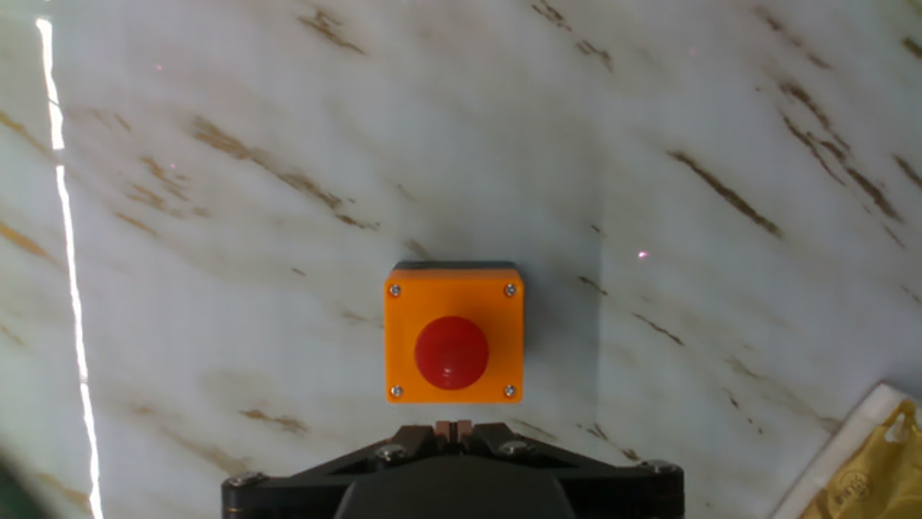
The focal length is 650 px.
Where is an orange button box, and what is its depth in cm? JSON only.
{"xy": [454, 335], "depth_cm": 33.8}
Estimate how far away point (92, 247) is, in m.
0.420
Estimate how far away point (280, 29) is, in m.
0.401
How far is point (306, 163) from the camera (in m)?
0.413
